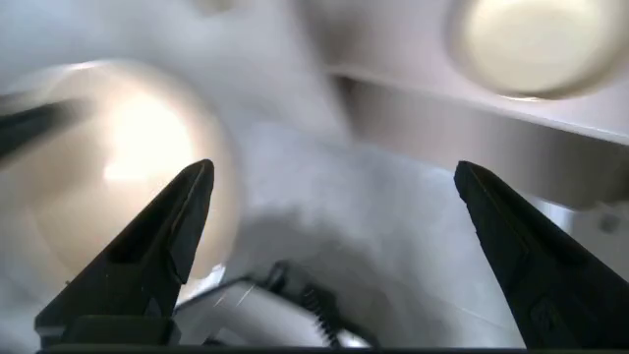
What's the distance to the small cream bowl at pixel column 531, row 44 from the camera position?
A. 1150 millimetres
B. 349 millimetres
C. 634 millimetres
B. 349 millimetres
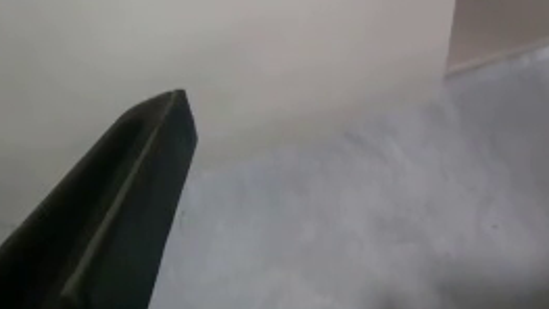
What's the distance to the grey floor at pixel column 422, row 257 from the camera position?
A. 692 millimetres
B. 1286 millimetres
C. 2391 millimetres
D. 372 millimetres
A. 692 millimetres
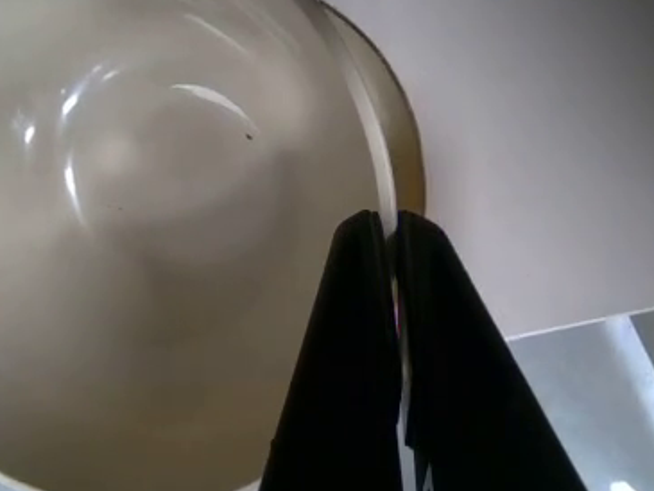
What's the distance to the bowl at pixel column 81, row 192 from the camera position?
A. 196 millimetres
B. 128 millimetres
A. 196 millimetres
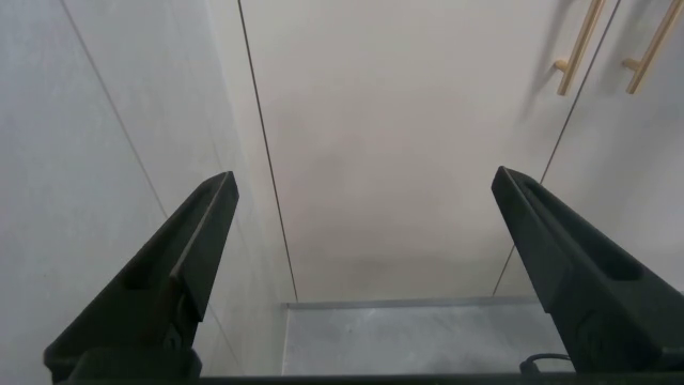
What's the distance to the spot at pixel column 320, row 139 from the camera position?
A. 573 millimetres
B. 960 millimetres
A. 573 millimetres
